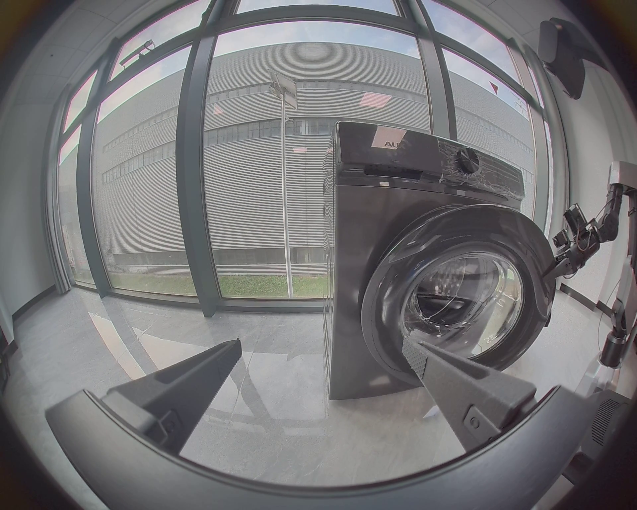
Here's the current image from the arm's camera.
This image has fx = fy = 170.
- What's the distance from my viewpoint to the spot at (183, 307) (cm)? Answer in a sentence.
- The camera is 104.1 cm from the spot at (183, 307).
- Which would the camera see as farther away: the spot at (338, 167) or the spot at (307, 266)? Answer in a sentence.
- That would be the spot at (307, 266).
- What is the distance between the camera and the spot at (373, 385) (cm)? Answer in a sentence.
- I'd say 48.6 cm.
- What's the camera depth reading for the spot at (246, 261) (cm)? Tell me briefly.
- Maybe 103.3 cm.
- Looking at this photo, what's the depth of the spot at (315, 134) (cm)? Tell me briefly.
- Looks like 81.5 cm.
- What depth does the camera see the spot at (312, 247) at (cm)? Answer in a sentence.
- It's 101.4 cm away.
